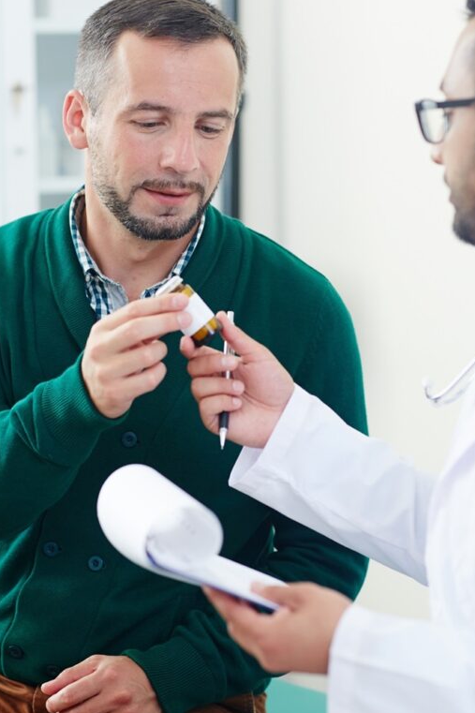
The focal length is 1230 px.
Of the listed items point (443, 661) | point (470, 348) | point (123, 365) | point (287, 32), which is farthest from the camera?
point (287, 32)

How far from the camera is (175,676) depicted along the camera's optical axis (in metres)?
1.48

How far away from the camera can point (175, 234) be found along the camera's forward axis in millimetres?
1601

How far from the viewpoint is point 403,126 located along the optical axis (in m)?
2.67

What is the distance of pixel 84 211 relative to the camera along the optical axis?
5.75 ft

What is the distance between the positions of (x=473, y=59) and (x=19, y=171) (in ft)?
7.43

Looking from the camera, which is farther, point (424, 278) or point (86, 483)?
point (424, 278)

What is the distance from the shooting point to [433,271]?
2.57 metres

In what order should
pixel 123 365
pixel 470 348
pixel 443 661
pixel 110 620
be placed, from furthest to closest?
pixel 470 348
pixel 110 620
pixel 123 365
pixel 443 661

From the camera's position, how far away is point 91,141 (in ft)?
5.52

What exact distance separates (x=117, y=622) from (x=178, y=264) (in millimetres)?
481

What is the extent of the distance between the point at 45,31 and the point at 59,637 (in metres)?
2.12

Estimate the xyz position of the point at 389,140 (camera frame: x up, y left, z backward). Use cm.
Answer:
(48, -34, -273)

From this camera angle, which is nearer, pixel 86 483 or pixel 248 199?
pixel 86 483

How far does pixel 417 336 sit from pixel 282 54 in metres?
1.03

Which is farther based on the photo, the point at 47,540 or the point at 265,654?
the point at 47,540

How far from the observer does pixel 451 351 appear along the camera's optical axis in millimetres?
2517

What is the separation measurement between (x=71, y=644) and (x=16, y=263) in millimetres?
512

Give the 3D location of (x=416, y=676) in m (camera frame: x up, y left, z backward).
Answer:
(-0.26, -0.15, -1.00)

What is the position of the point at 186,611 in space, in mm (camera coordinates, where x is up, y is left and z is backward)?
(-331, 66, -1602)

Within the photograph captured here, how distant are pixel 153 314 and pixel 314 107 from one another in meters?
1.92

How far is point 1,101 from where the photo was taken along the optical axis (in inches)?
128

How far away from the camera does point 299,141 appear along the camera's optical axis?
3.21 m
